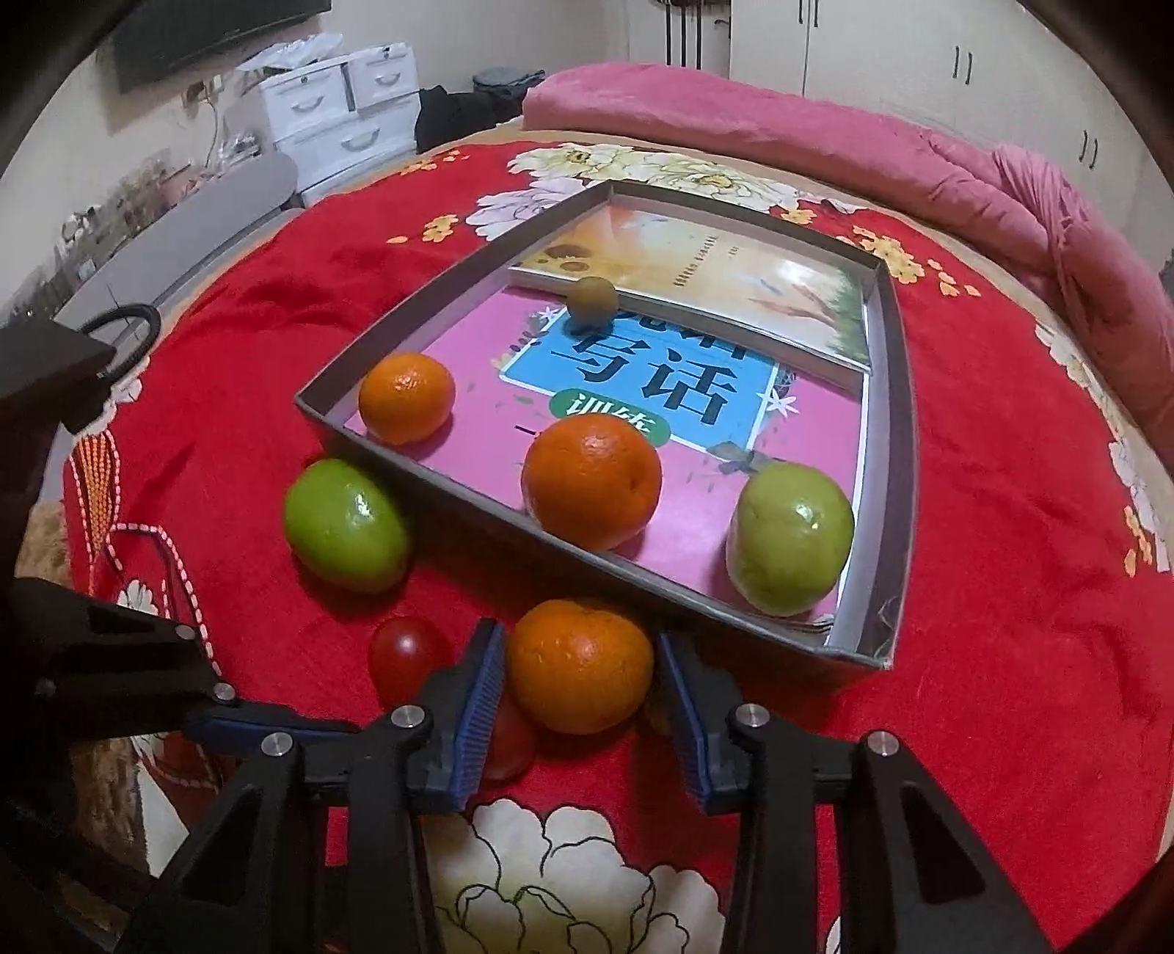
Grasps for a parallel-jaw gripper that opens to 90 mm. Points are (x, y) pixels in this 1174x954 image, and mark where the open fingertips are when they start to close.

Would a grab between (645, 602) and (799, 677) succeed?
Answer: No

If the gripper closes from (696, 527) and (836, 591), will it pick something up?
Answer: Yes

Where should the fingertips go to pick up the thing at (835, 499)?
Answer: [[692, 516], [842, 597]]

